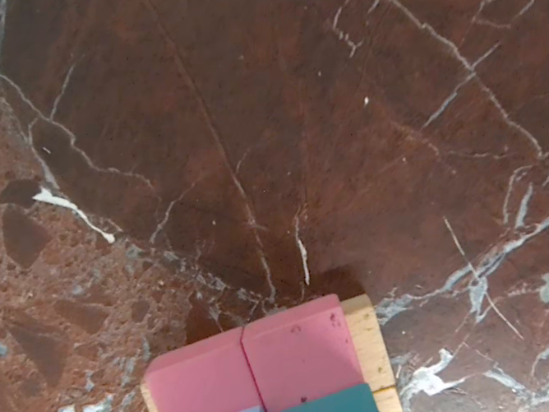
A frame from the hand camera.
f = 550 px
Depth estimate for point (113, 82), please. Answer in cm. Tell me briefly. From the lens, point (113, 82) is about 17.2 centimeters away.
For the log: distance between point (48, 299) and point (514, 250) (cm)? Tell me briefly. The Euclidean distance from point (48, 299) to point (514, 250) measures 14.9 centimeters.
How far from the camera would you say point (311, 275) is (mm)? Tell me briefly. From the viewpoint of this photo, point (311, 275) is 175 millimeters away.
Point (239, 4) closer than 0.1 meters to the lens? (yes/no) No
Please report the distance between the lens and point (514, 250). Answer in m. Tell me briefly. Point (514, 250) is at a depth of 0.173 meters.
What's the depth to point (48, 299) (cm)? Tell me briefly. Relative to the camera, point (48, 299) sits at a depth of 17.7 centimeters.
